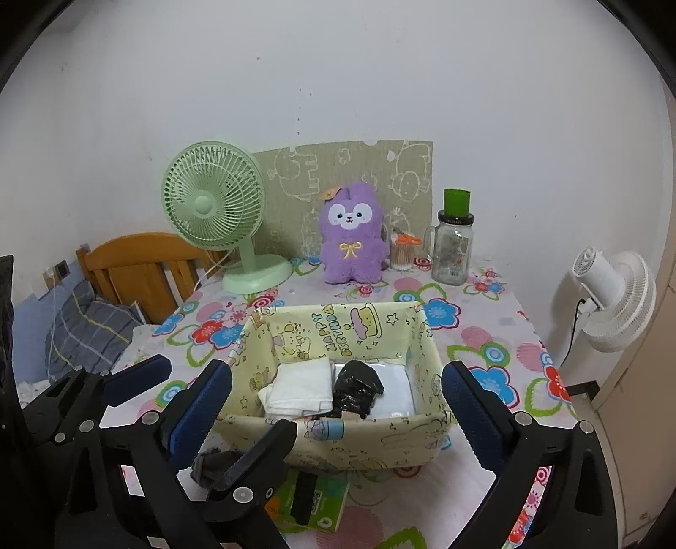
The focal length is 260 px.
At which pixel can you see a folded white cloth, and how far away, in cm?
[300,388], 25.4 cm

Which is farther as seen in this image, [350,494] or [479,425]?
[350,494]

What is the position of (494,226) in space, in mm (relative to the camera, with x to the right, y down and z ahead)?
(394, -158, 550)

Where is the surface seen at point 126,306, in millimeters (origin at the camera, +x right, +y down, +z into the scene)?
(-880, 71, 831)

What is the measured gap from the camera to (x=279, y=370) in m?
0.303

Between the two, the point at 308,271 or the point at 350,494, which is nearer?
the point at 350,494

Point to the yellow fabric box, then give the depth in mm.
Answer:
[372,439], 166 mm

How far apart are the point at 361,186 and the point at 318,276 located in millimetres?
227

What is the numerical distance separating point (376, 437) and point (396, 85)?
0.626m

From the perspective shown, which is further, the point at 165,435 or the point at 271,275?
the point at 271,275

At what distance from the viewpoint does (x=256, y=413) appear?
251 mm

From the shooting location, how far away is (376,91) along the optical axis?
0.447m

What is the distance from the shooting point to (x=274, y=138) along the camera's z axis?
21.09 inches

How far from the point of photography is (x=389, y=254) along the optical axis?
22.41 inches

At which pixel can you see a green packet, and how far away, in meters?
[321,498], 0.170 meters

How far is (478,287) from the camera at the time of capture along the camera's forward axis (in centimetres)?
47.9

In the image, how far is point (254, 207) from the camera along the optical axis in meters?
0.435

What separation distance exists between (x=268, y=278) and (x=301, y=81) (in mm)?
470

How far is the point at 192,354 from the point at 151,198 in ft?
1.969

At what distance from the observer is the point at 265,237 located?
672 millimetres

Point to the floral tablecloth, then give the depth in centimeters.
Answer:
(499, 337), 34.8 centimeters
